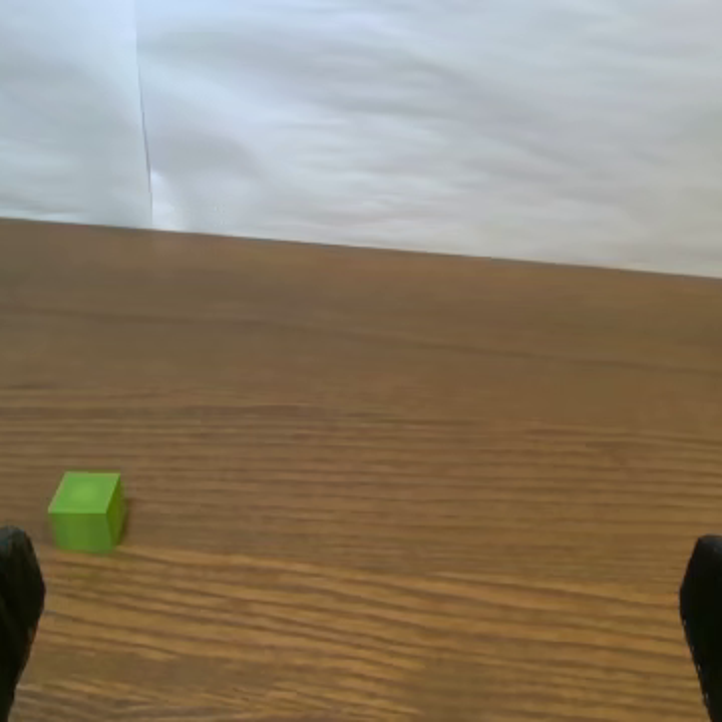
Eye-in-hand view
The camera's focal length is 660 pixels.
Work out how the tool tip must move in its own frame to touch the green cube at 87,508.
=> Left: 128 mm, down: 126 mm and forward: 159 mm
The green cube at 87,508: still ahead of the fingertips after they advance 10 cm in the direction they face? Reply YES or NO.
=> YES
